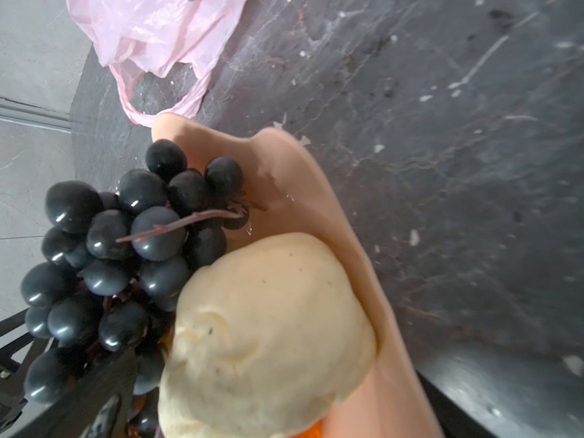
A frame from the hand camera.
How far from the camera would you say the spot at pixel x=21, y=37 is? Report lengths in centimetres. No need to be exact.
Roughly 37 centimetres from the viewpoint.

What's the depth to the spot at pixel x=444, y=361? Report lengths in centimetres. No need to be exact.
It's 12 centimetres away.

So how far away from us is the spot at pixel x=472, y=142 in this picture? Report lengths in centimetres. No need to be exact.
Its depth is about 11 centimetres.

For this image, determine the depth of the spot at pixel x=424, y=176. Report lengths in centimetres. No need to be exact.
Close to 12 centimetres.

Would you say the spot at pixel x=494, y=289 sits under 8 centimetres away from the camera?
No.

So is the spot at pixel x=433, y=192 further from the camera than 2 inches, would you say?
Yes.

